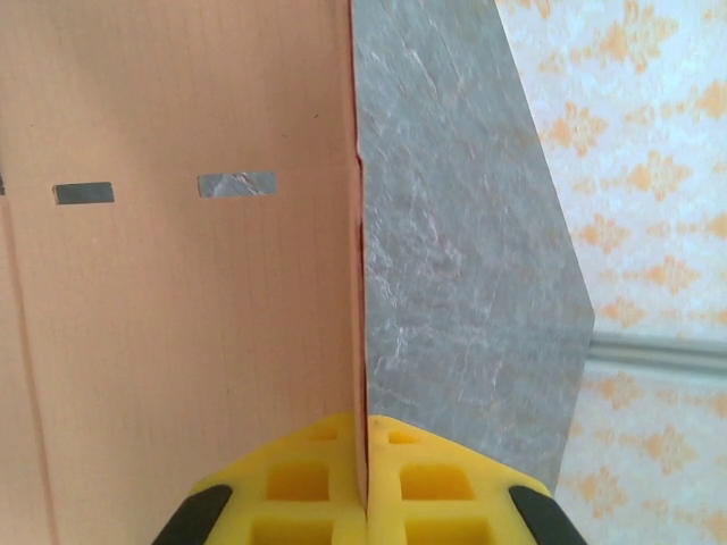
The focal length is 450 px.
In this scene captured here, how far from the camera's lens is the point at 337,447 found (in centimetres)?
7.5

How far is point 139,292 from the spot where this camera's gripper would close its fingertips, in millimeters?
68

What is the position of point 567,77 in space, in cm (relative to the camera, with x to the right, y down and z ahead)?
(18.6, -17.9, 41.2)

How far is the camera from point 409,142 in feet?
0.950

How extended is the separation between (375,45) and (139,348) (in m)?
0.224

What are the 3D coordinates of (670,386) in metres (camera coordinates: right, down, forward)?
(0.396, 0.154, 0.575)

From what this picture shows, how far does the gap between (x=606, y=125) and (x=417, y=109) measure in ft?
0.789

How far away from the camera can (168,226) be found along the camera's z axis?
10.8 centimetres

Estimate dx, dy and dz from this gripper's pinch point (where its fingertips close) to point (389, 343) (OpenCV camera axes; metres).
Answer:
(0.012, 0.010, 0.179)

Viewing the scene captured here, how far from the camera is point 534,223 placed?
453 millimetres

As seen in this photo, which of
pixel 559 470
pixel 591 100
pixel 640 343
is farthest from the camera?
pixel 640 343

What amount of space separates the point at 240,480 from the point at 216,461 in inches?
2.38

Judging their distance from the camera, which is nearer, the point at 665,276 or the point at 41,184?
the point at 41,184

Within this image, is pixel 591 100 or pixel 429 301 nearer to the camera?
pixel 429 301

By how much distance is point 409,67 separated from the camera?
29.0 centimetres

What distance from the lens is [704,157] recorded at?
0.409 meters

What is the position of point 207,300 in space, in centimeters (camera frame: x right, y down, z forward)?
(-4.0, 0.8, 11.1)

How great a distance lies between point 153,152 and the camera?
0.105 m

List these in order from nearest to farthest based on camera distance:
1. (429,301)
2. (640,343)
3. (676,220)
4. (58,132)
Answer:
(58,132) < (429,301) < (676,220) < (640,343)

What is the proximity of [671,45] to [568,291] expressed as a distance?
0.899ft

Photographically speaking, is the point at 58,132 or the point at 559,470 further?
the point at 559,470

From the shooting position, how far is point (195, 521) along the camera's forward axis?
0.056 metres

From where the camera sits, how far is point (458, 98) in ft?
1.109

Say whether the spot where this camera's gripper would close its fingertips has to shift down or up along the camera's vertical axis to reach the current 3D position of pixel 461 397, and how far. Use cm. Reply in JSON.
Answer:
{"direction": "down", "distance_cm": 6.4}

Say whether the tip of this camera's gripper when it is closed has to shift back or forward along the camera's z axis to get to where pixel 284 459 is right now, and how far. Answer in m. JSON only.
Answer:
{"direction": "back", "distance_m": 0.022}

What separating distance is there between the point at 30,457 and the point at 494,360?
33.3 centimetres
